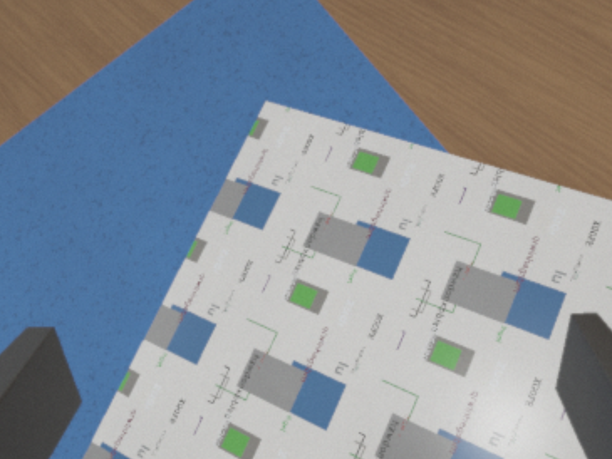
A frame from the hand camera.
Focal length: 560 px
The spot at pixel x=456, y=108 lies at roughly 0.265 m from the camera.
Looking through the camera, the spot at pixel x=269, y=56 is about 0.315 m away.
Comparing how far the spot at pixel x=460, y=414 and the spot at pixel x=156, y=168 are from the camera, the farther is the spot at pixel x=156, y=168.
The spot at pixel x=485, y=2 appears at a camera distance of 0.279 m.
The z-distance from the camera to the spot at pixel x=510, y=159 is 0.247 m.
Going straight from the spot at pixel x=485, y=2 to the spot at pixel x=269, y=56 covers 0.116 m.
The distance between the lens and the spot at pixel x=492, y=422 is 0.212 m.
